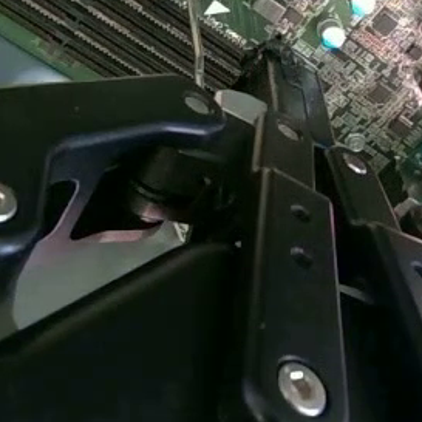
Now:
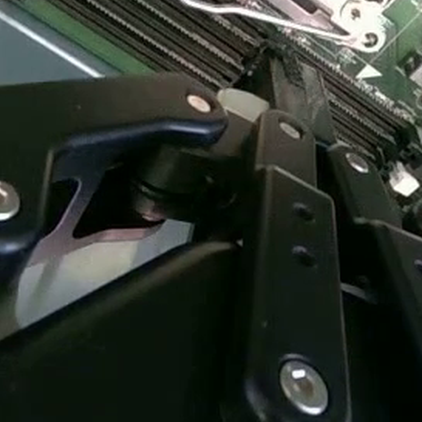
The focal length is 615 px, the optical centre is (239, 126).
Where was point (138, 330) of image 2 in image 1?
on the gripper
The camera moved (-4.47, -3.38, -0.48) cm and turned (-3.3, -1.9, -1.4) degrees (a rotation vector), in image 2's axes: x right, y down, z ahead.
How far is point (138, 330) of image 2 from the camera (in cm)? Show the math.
Same point in image 1: it moves with the camera, so can't triangulate
Depth by eye ≈ 7.1 cm
